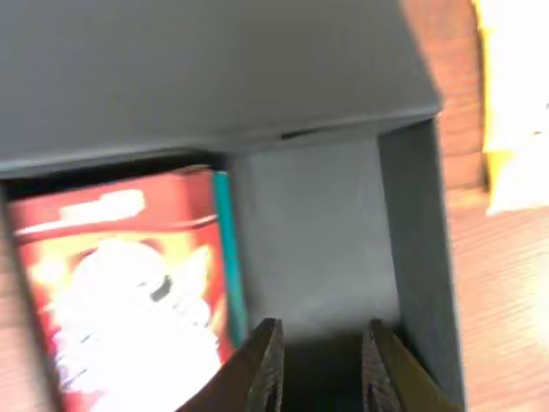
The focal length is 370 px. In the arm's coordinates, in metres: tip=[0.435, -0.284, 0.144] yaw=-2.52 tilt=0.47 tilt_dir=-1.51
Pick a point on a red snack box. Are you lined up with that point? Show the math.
Red snack box: at (120, 242)
Where the gripper would land: (258, 243)
Gap right in the image ≈ -0.063 m
Gap up in the image ≈ 0.015 m
Image right, in the arm's axes = (cos(yaw), sin(yaw)) = (cos(-2.52), sin(-2.52)) = (-0.813, -0.582)
Image up, in the arm's axes = (-sin(yaw), cos(yaw)) = (0.582, -0.813)
Move = gap right · image right + gap up · image up = -0.063 · (-0.813, -0.582) + 0.015 · (0.582, -0.813) = (0.060, 0.024) m
New position = tip + move = (0.435, -0.284) + (0.060, 0.024) = (0.495, -0.260) m
Length of the move = √(0.060² + 0.024²) = 0.065 m
Lined up (within 0.02 m)? 0.065 ≥ 0.02, so no
